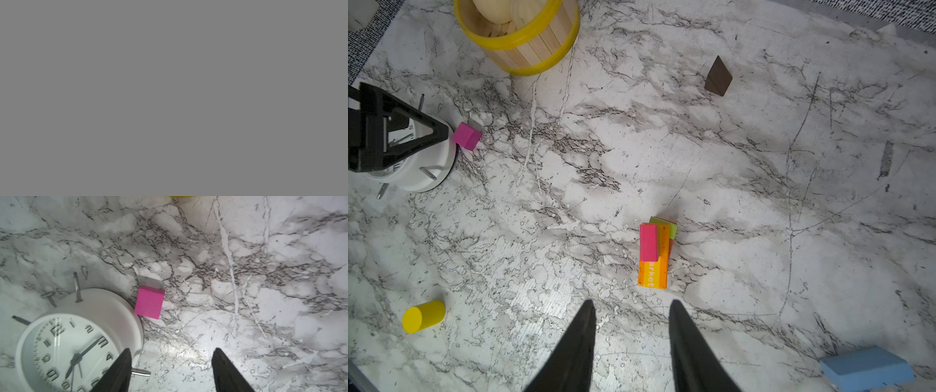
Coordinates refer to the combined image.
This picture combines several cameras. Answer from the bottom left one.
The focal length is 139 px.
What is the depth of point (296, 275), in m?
0.17
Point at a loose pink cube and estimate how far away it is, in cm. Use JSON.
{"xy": [149, 303], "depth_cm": 15.9}
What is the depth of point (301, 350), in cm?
17.9
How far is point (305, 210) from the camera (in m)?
0.16
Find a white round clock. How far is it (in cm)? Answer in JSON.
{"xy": [73, 343], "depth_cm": 13.6}
